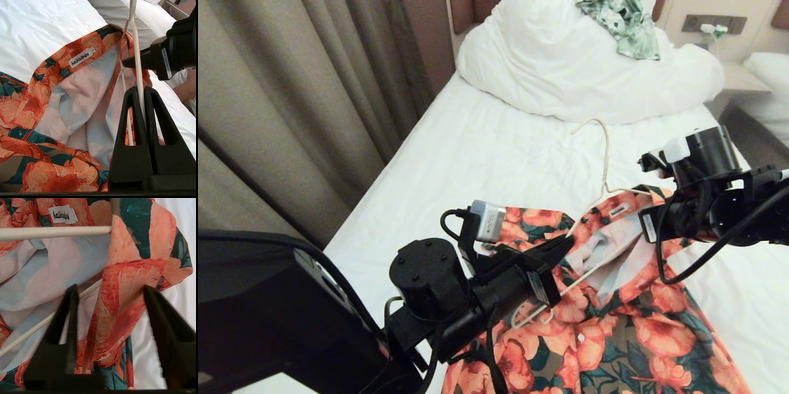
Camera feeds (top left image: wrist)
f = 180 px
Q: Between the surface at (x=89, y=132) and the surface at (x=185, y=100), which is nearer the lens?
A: The surface at (x=89, y=132).
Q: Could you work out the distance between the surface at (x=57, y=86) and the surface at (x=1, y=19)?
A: 29.0 cm.
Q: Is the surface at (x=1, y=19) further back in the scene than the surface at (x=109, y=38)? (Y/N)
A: Y.
